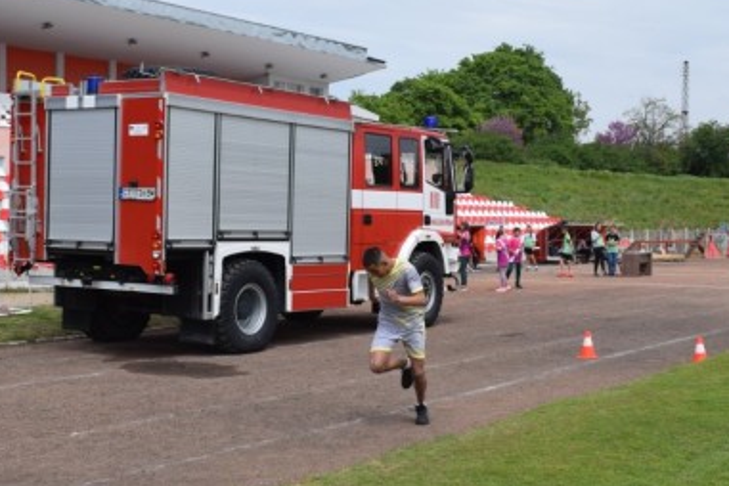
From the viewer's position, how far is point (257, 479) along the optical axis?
7886 millimetres

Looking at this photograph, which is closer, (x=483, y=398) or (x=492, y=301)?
(x=483, y=398)

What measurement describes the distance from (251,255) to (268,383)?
9.87ft

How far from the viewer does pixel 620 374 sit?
43.4 feet

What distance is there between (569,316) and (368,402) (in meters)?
10.1

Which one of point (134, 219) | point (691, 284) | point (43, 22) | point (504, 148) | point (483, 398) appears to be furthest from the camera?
point (504, 148)

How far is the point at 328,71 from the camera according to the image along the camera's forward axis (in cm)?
5474

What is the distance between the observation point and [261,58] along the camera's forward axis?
5033 cm

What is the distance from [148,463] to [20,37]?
3846 centimetres

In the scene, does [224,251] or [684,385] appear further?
[224,251]

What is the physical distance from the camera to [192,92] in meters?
14.1

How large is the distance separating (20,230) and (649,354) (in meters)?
8.73

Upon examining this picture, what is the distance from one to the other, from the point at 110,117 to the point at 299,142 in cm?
276

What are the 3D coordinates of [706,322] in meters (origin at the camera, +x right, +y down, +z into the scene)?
(6.09, 1.41, 19.66)

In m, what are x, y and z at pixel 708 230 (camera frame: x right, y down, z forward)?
(18.40, -0.66, 59.17)

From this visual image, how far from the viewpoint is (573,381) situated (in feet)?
41.3

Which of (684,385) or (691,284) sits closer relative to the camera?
(684,385)

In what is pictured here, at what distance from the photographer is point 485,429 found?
934 cm

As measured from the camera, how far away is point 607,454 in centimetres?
811

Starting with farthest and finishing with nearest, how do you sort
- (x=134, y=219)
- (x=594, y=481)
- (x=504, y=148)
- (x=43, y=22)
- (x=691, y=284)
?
(x=504, y=148), (x=43, y=22), (x=691, y=284), (x=134, y=219), (x=594, y=481)

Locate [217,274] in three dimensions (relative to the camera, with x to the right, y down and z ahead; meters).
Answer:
(-1.88, 0.40, 14.19)

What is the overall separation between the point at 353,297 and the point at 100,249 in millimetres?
4065

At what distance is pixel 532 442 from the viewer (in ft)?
28.2
